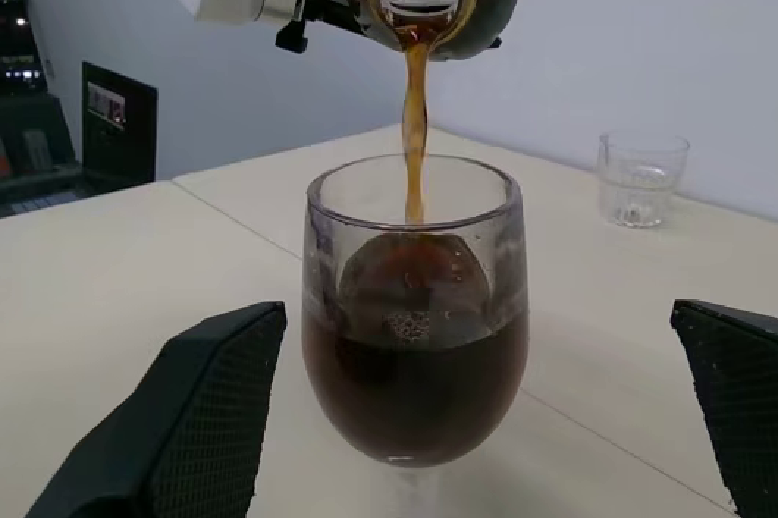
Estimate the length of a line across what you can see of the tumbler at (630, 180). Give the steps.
True size ~ 7.0 cm
Edge pixels: (600, 177), (677, 185)
Size in pixels = sqrt((677 - 600)**2 + (185 - 177)**2) = 77 px
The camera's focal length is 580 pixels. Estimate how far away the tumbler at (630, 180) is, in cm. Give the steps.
Distance from the camera = focal length * true size / size in pixels = 580 * 7.0 / 77 = 52.7 cm
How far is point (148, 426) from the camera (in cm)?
6.2
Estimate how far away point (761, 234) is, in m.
0.555
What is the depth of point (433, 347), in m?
0.149
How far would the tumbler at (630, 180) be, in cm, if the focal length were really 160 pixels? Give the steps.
Distance from the camera = focal length * true size / size in pixels = 160 * 7.0 / 77 = 14.5 cm
